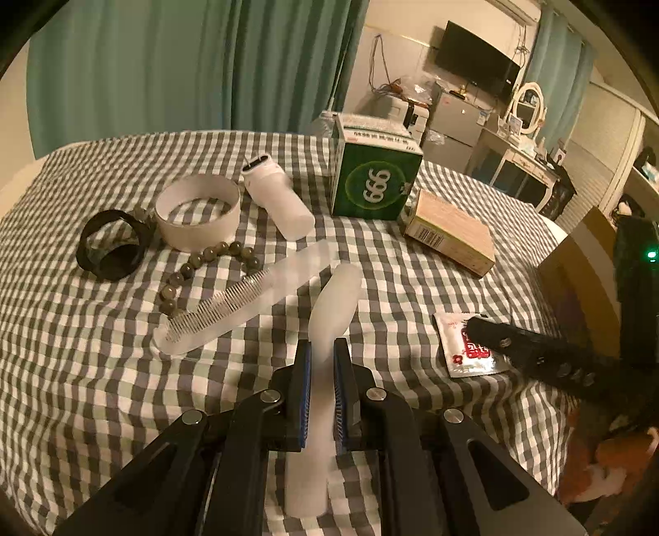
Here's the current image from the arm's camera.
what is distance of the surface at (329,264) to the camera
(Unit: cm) 21.1 cm
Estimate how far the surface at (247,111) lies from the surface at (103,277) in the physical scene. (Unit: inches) 75.4 in
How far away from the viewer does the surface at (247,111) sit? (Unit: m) 1.536 m
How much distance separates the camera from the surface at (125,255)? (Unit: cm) 17.0 cm
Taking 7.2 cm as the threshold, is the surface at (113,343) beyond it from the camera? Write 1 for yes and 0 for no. 1
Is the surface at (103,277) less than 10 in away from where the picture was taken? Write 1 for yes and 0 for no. 1
